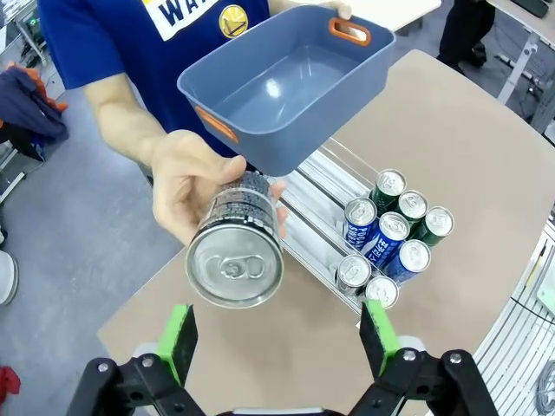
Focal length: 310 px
The black can @ (236, 261) lies at roughly 176 mm from the camera.
A string stretched from the black can @ (236, 261) to the spot at (329, 354) would measure 447 mm.
Between the spot at (329, 354) and the spot at (373, 286), the nearer to the camera turns out to be the spot at (373, 286).
Looking at the spot at (525, 42) and the spot at (150, 287), the camera sits closer to the spot at (150, 287).
